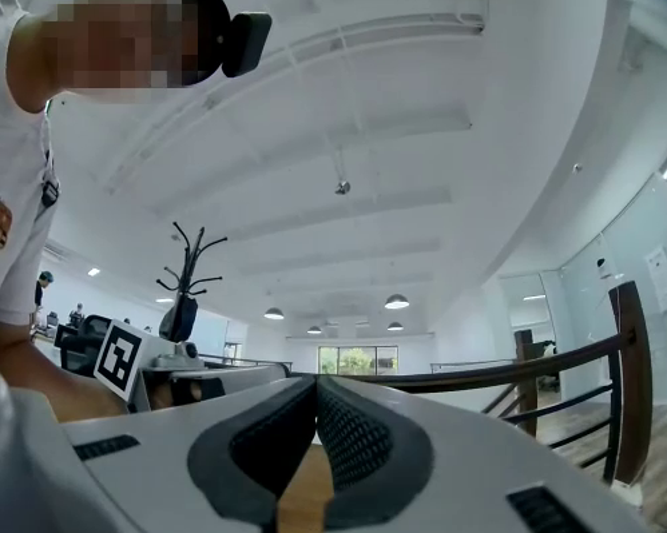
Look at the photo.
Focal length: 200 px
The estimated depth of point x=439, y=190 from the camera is 348 centimeters.
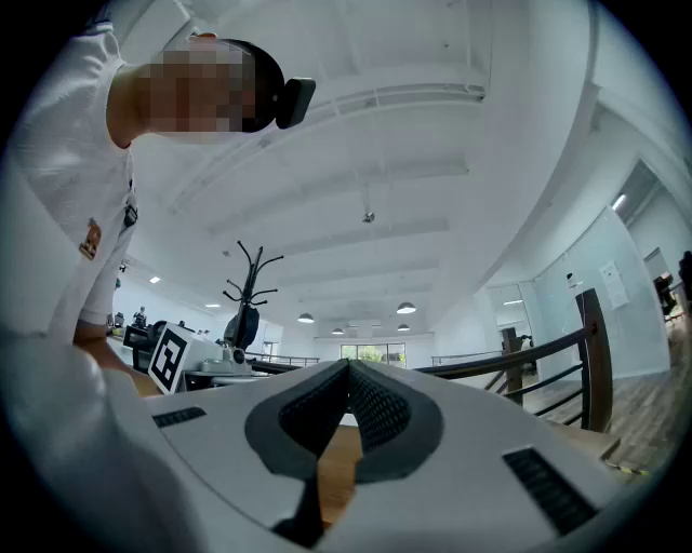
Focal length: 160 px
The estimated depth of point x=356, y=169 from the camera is 252 centimeters.
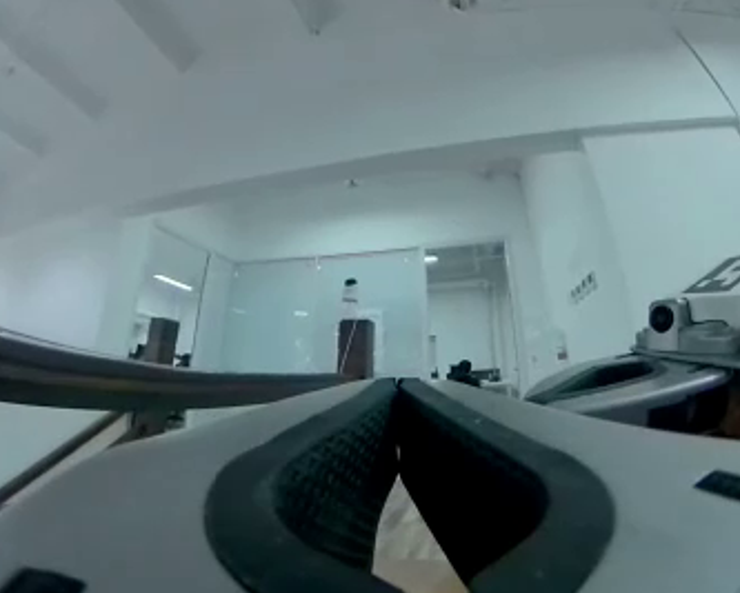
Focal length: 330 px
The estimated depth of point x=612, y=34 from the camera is 164 centimeters.
